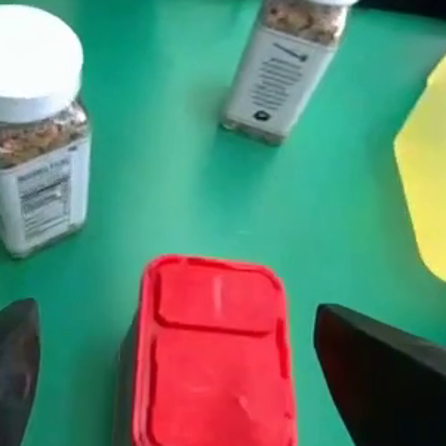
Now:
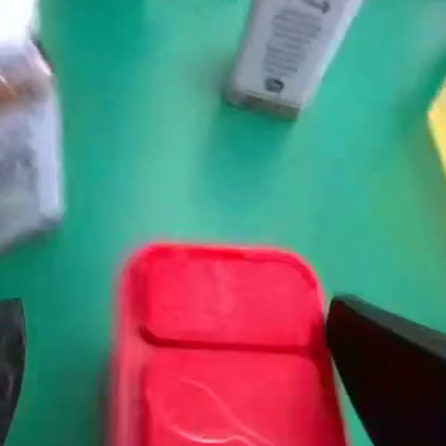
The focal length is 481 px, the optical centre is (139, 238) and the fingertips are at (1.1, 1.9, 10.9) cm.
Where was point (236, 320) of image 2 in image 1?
[223, 311]
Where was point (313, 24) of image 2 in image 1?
[294, 70]
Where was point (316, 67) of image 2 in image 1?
[297, 103]
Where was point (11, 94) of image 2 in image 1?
[58, 137]
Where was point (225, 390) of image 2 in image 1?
[214, 360]
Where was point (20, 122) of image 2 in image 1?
[62, 157]
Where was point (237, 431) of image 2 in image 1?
[223, 391]
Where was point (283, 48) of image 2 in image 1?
[270, 87]
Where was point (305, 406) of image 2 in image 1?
[272, 375]
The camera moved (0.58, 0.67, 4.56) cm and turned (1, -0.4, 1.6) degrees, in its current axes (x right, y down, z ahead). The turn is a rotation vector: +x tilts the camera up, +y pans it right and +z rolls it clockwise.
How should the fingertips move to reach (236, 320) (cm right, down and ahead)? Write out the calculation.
Match in image 1: (223, 311)
Lens distortion: small
Without the rotation = (223, 311) rotated by (-1, 0.4, -1.6) degrees = (229, 317)
Disparity in x = 229 - 236 = -7 px, too small to triangulate
Estimated depth ≈ 10.5 cm
Right of the camera = (x - centre x) * depth / focal length = (236 - 139) * 10.5 / 481 = 2.1 cm
Down from the camera = (y - centre y) * depth / focal length = (320 - 238) * 10.5 / 481 = 1.8 cm
From the fingertips = (right, down, depth) - fingertips = (2.1, 1.8, 10.5) - (1.1, 1.9, 10.9) = (1.0, -0.1, -0.4) cm
Between the fingers? yes
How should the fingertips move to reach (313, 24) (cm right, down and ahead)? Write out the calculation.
Match in image 1: (294, 70)
Lens distortion: small
Without the rotation = (294, 70) rotated by (-1, 0.4, -1.6) degrees = (292, 75)
Disparity in y = 75 - 24 = 51 px
Pixels from centre = 75 - 238 = -163 px
Depth = (focal length * move down - pixels from centre * move ahead) / disparity = (481 * 0.67 - (-163) * 4.56) / 51 = (322.27 - (-743.28)) / 51 = 1065.55 / 51 = 20.9 cm
Right of the camera = (x - centre x) * depth / focal length = (313 - 139) * 20.9 / 481 = 7.6 cm
Down from the camera = (y - centre y) * depth / focal length = (24 - 238) * 20.9 / 481 = -9.3 cm
From the fingertips = (right, down, depth) - fingertips = (7.6, -9.3, 20.9) - (1.1, 1.9, 10.9) = (6.5, -11.2, 10.0) cm
Between the fingers? no
